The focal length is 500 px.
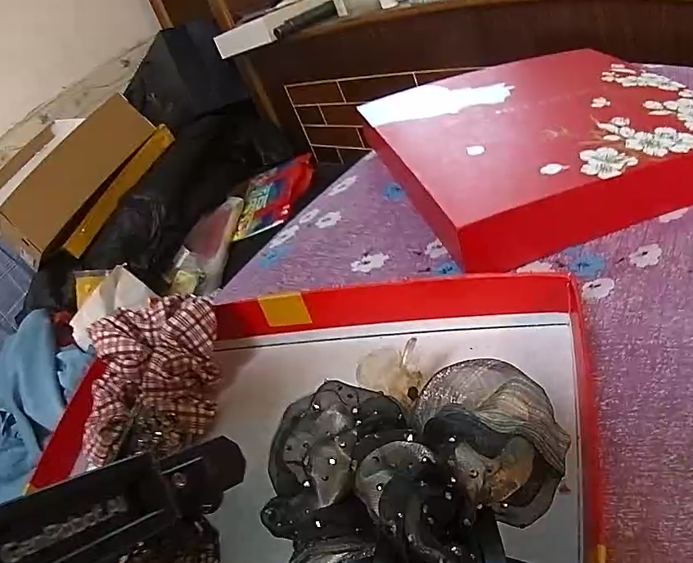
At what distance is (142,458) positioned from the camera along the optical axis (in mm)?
104

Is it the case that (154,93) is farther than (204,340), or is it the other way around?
(154,93)

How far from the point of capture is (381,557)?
8.8 cm

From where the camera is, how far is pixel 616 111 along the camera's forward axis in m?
0.290

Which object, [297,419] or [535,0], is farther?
[535,0]

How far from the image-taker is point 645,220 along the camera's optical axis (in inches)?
9.85

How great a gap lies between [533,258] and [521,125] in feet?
0.345

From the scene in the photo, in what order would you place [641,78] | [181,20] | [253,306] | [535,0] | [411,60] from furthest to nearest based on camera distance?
[181,20], [411,60], [535,0], [641,78], [253,306]

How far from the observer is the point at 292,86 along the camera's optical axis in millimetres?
1050

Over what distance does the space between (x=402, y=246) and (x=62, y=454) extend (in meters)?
0.238

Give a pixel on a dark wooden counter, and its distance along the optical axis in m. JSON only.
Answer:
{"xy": [605, 24], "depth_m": 0.524}

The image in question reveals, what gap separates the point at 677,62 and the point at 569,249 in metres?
0.457

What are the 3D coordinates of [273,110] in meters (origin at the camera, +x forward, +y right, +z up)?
(1.173, -0.186, 0.422)

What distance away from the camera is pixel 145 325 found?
24.5 centimetres

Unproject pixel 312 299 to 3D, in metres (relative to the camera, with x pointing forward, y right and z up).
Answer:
(0.241, -0.016, -0.009)

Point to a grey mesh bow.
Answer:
(408,457)

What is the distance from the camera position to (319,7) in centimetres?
85.6

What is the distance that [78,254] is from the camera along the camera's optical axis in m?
0.891

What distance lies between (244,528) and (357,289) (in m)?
0.116
